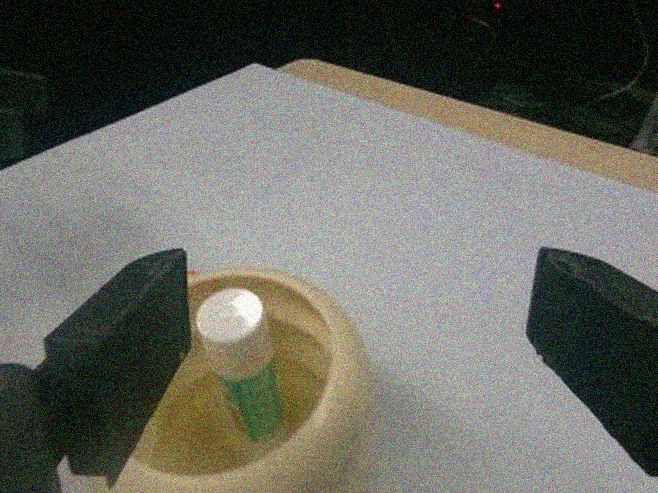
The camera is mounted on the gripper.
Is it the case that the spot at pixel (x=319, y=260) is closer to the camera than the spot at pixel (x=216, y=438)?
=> Nope
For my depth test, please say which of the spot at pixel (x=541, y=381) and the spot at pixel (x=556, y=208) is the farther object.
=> The spot at pixel (x=556, y=208)
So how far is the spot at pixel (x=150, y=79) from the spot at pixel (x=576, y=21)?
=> 126.7 centimetres
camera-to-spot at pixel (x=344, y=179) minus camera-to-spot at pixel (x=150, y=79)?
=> -60.4 centimetres
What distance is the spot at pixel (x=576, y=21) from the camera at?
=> 138.5 centimetres
